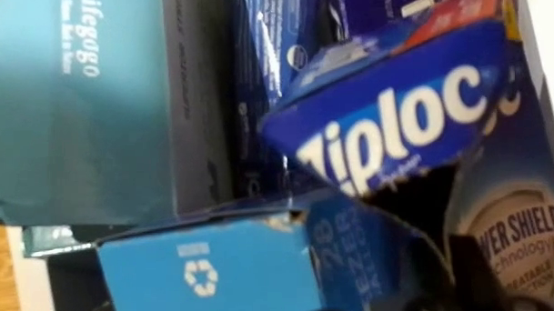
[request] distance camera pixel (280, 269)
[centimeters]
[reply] Roughly 19.5 centimeters.
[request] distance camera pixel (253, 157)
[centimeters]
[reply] Roughly 34.0 centimeters.
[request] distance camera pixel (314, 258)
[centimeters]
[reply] Roughly 19.1 centimeters.
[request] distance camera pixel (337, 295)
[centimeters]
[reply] Roughly 19.4 centimeters.
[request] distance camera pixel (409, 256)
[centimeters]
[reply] Roughly 15.2 centimeters.
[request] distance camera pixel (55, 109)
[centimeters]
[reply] Roughly 26.9 centimeters.
